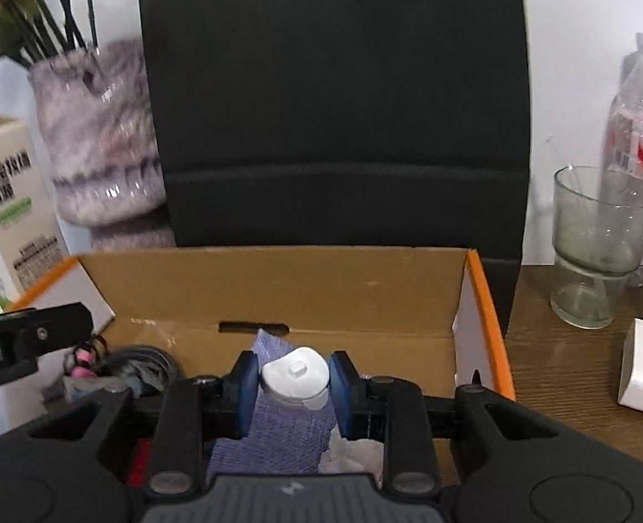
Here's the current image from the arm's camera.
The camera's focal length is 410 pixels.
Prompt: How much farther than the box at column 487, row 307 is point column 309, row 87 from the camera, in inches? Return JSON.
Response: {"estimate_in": 1.8}

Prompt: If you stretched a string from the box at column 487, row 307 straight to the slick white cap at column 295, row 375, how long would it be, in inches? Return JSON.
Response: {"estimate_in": 4.7}

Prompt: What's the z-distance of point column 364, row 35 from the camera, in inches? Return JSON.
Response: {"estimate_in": 8.6}

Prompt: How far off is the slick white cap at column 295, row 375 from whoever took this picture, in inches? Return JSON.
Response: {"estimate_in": 5.0}

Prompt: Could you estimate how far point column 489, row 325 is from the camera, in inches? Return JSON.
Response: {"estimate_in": 7.4}

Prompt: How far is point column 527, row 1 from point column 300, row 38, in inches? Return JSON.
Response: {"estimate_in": 8.1}

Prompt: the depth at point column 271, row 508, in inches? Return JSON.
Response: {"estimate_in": 2.0}

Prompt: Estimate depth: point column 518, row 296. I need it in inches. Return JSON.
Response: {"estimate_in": 12.8}

